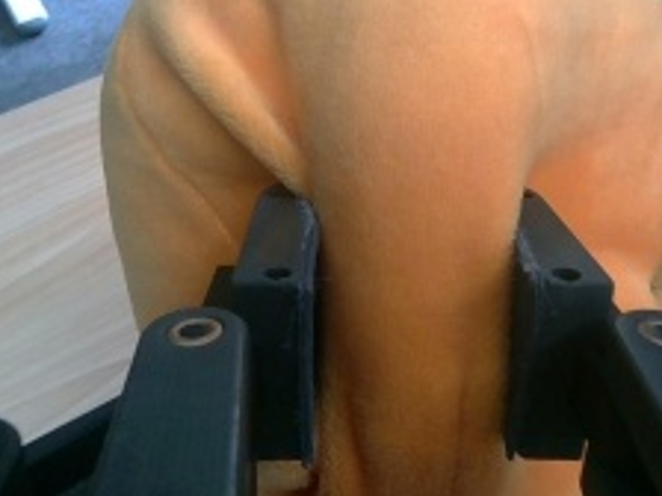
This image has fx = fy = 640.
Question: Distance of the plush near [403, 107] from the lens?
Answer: ~0.080 metres.

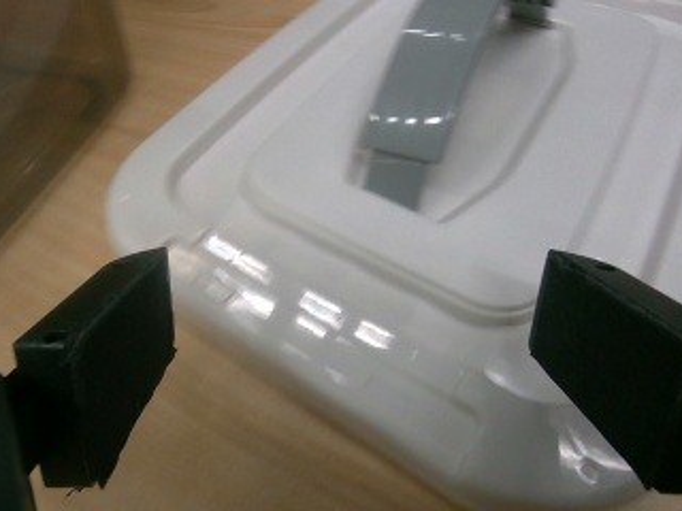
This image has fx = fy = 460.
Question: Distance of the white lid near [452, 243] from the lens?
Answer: ~0.144 metres.

